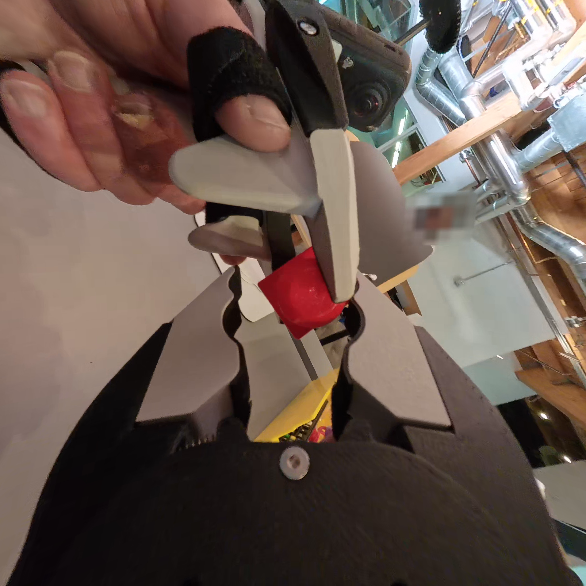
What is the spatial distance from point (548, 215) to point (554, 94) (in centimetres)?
195.5

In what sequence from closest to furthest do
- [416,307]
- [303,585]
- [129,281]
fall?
[303,585]
[129,281]
[416,307]

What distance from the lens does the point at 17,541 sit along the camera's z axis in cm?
13.2

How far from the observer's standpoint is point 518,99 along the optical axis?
6.735 feet

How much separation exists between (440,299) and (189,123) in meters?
4.936

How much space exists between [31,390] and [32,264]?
9.8 centimetres

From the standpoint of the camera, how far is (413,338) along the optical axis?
0.085m

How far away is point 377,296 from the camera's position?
107mm

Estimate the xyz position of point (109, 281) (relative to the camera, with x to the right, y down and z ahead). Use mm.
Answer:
(-181, -11, 243)

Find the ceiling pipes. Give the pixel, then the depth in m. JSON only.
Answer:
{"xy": [495, 164], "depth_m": 2.544}

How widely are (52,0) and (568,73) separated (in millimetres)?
2830

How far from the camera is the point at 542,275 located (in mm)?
3232

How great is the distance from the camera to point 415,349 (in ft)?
0.265

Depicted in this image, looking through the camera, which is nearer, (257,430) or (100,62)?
(100,62)

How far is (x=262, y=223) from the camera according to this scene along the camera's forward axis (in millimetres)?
148

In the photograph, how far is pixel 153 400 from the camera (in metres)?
0.065

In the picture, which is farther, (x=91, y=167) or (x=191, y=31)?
(x=91, y=167)

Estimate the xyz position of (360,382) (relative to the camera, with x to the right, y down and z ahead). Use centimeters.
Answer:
(1.9, 2.5, 7.0)
